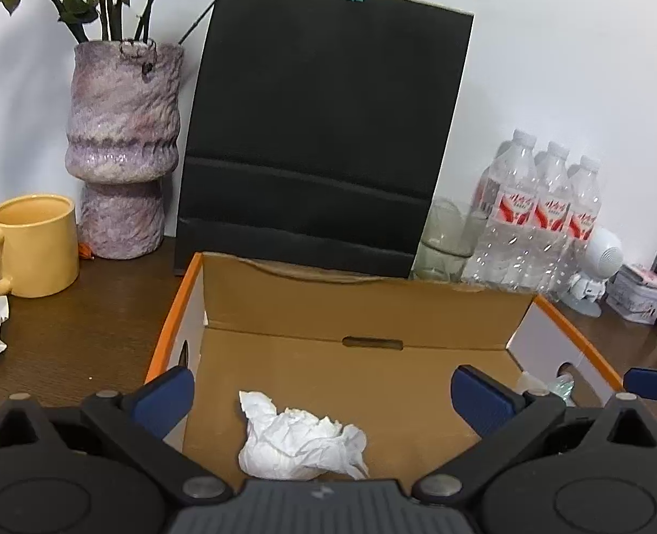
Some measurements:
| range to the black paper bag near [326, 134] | 0.38 metres |
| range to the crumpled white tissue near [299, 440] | 0.21 metres |
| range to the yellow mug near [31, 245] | 0.30 metres |
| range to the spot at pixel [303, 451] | 0.21 metres |
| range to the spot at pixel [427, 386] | 0.33 metres |
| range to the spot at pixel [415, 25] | 0.34 metres |
